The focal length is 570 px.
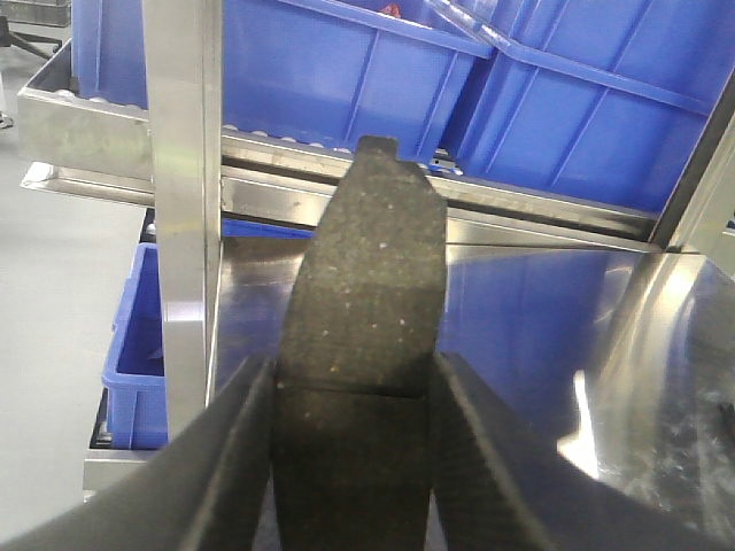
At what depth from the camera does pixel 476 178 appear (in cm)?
70.3

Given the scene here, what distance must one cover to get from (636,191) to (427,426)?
30.83 inches

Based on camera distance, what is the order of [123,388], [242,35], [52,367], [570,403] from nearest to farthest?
[570,403] < [242,35] < [123,388] < [52,367]

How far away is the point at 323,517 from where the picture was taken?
0.12m

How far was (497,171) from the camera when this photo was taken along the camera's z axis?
739 millimetres

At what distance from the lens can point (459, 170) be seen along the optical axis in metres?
0.74

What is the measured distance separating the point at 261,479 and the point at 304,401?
17 millimetres

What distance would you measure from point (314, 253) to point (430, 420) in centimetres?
4.1

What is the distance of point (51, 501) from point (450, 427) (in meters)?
1.31

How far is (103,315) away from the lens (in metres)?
1.62

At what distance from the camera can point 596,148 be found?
74.3 centimetres

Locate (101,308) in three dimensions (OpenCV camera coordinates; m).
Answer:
(-0.724, 0.172, 1.647)

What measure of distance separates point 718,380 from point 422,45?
462 mm

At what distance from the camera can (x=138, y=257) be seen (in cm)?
104.0

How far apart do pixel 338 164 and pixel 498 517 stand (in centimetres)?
58.5

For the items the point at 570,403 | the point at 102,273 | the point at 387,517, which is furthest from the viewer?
the point at 102,273

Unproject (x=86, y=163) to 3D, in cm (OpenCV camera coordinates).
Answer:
(-27.1, -8.6, 58.2)

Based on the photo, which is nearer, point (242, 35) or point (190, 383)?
point (242, 35)

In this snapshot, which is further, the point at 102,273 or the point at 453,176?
the point at 102,273

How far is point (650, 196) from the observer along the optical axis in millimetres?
802

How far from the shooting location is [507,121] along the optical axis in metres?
0.70

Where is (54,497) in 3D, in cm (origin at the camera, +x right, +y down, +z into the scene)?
(-60.4, 50.4, 116.0)

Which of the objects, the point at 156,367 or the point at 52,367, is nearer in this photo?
the point at 156,367
